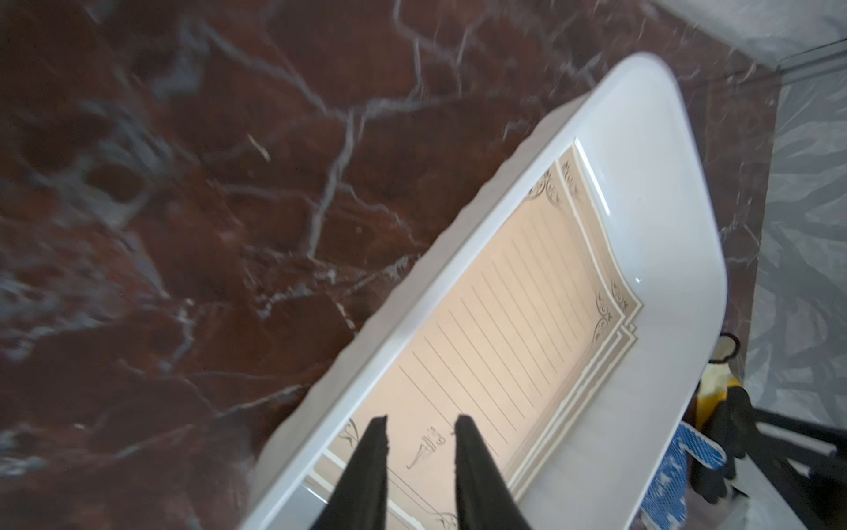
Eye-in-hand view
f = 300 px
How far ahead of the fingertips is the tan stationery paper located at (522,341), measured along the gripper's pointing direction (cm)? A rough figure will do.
13 cm
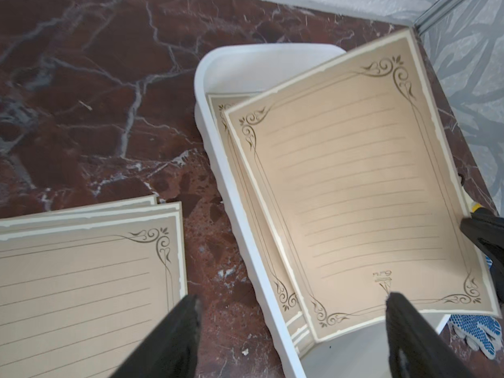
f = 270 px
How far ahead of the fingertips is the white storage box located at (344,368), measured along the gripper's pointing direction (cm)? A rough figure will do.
10 cm
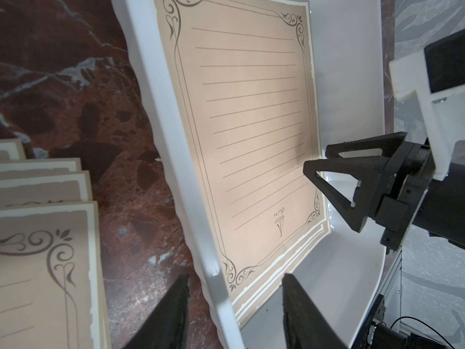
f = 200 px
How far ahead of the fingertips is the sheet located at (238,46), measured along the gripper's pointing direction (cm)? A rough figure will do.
14 cm
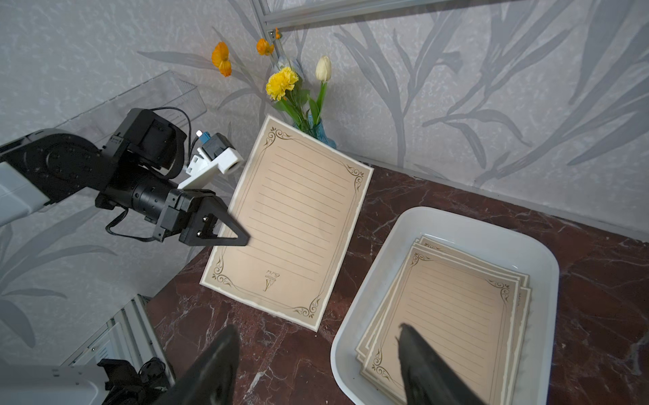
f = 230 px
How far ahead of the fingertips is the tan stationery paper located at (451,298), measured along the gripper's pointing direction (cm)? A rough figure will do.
24 cm
